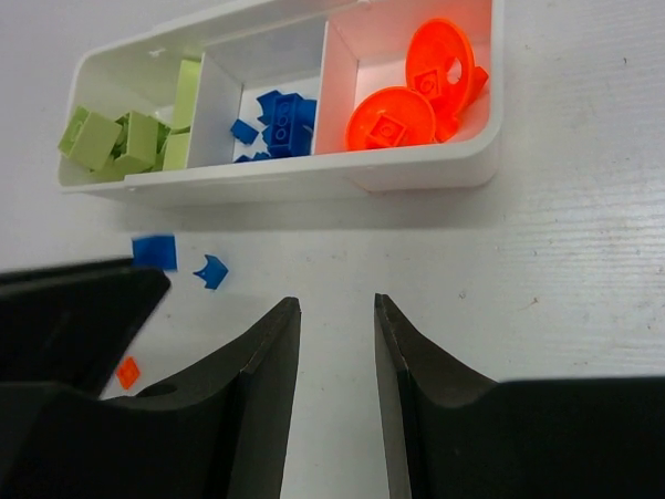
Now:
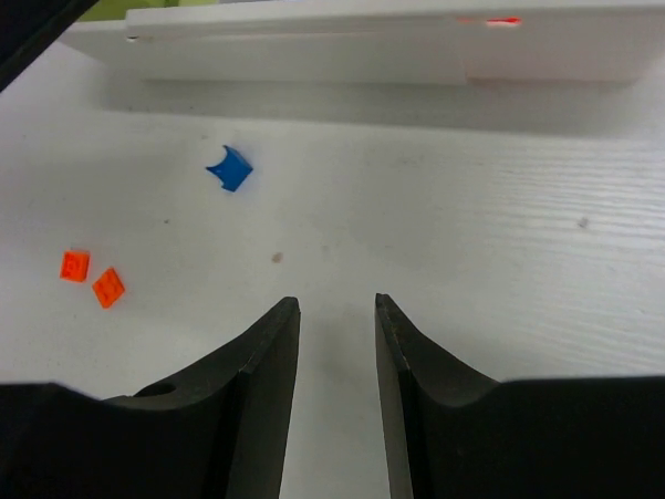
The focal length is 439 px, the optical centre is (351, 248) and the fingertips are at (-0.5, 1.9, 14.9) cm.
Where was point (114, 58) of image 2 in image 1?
[124, 199]
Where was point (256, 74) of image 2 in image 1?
[224, 201]
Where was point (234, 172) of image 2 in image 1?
[215, 274]
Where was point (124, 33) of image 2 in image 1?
[126, 187]
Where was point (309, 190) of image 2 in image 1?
[268, 284]
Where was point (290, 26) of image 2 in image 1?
[237, 178]
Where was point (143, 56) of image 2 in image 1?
[144, 197]
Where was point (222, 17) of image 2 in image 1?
[190, 177]
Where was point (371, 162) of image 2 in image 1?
[311, 259]
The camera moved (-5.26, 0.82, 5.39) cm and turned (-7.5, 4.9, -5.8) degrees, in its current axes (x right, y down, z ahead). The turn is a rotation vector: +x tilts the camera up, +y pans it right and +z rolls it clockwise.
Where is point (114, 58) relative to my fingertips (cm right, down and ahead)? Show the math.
Same point in image 1: (124, 199)
Lens distortion: small
Corrected for the turn = (124, 199) rotated by (7.5, -4.9, 5.8) degrees = (77, 109)
Shift in y = 109 - 58 = 51 px
Pixels from centre = 109 - 248 = -139 px
Depth = (focal length * move down - pixels from centre * move ahead) / shift = (439 * 0.82 - (-139) * 5.39) / 51 = (359.98 - (-749.21)) / 51 = 1109.19 / 51 = 21.7 cm
Right of the camera ~ -11.9 cm
Down from the camera ~ -9.6 cm
Offset = (right, down, depth) - fingertips = (-11.9, -9.6, 21.7) - (-0.5, 1.9, 14.9) = (-11.4, -11.5, 6.8) cm
Between the fingers? no
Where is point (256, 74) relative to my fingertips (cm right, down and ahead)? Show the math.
Same point in image 1: (224, 201)
Lens distortion: small
Corrected for the turn = (224, 201) rotated by (7.5, -4.9, 5.8) degrees = (187, 124)
Shift in x = 187 - 256 = -69 px
Pixels from centre = 187 - 351 = -164 px
Depth = (focal length * move right - pixels from centre * move ahead) / shift = (439 * (-5.26) - (-164) * 5.39) / (-69) = (-2309.14 - (-883.96)) / (-69) = -1425.18 / (-69) = 20.7 cm
Right of the camera ~ -4.6 cm
Down from the camera ~ -8.3 cm
Offset = (right, down, depth) - fingertips = (-4.6, -8.3, 20.7) - (-0.5, 1.9, 14.9) = (-4.1, -10.2, 5.8) cm
Between the fingers? no
